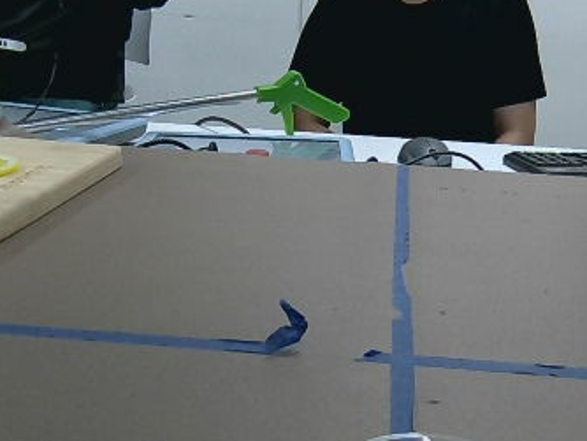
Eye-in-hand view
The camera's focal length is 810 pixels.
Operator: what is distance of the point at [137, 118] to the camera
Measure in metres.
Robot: 1.301 metres
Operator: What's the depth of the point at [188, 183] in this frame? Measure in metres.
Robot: 0.639 metres
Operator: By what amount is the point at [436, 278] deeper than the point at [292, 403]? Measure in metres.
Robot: 0.142 metres
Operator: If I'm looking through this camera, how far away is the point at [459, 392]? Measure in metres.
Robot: 0.331 metres
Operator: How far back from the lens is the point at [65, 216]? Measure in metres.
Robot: 0.545 metres
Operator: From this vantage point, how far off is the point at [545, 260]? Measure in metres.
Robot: 0.497 metres
